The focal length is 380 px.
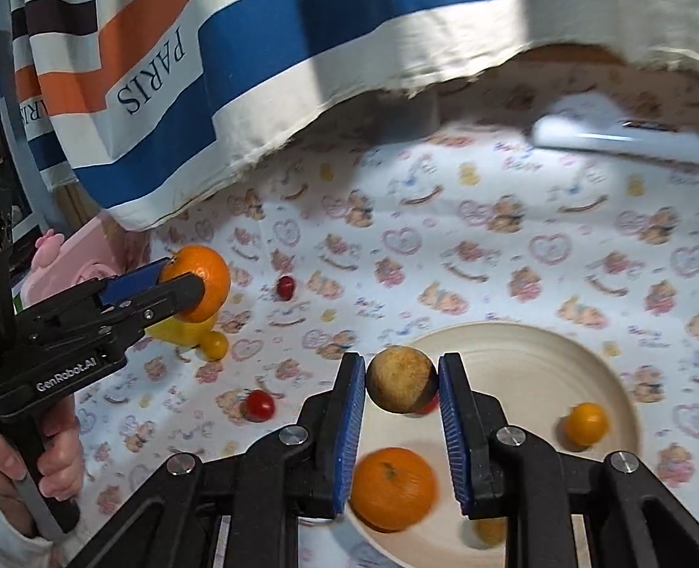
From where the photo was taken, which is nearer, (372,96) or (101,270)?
(372,96)

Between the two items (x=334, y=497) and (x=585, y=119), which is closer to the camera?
(x=334, y=497)

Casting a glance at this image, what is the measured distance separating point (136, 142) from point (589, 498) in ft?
1.609

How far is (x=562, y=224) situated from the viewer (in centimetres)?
26.1

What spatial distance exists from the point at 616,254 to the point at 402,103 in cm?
22.5

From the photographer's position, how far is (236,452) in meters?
0.265

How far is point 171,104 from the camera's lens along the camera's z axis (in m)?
0.326

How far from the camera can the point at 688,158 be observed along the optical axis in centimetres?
17.2

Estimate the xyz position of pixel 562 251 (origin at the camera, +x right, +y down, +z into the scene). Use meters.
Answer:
(0.176, -0.026, 0.276)

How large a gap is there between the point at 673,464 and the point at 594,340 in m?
0.129

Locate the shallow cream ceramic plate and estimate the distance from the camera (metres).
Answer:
(524, 350), 0.261 metres

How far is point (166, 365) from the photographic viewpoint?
1.216 feet

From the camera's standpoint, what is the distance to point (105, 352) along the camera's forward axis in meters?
0.142

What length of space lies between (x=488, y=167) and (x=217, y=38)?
221 millimetres

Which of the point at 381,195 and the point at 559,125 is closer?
the point at 559,125

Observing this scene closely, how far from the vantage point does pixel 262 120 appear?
24.0cm

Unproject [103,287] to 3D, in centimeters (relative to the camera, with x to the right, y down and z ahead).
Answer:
(-16.5, 0.4, 21.3)

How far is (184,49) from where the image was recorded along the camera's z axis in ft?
0.928

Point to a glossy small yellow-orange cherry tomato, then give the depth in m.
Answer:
[586,425], 0.183 m

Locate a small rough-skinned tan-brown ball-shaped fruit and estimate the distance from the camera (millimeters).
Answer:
(402, 379), 116 millimeters
